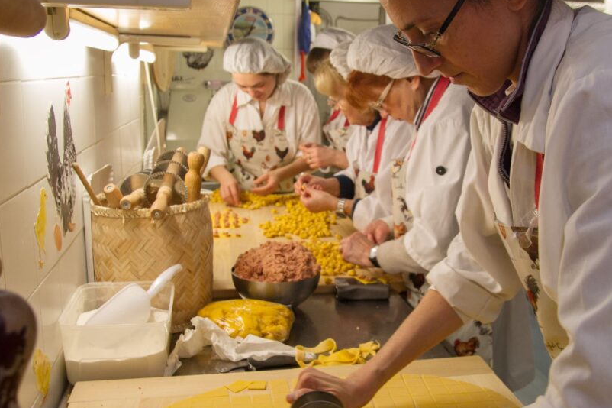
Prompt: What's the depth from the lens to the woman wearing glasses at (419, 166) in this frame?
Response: 262.7 centimetres

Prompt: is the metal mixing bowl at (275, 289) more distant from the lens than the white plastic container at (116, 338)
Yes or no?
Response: yes

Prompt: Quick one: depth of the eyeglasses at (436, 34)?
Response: 154.5 centimetres

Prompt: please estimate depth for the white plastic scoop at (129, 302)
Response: 198.0 centimetres

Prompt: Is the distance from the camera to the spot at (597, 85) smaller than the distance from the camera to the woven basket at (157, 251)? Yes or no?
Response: yes

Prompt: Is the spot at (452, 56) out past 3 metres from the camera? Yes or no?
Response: no

